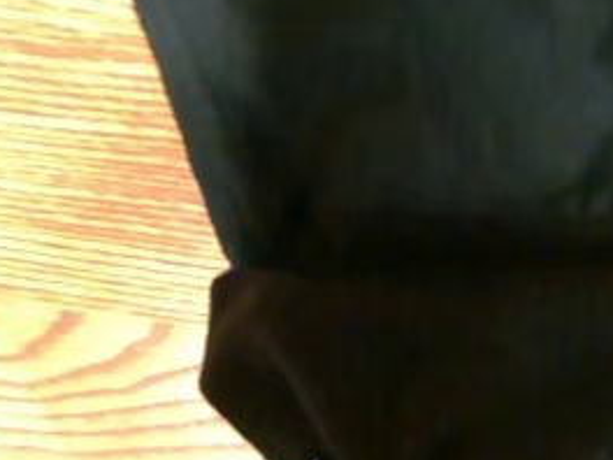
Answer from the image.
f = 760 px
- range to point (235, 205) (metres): 0.218
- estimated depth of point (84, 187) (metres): 0.231
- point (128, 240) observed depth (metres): 0.236
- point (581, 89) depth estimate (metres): 0.182
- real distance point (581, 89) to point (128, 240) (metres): 0.138
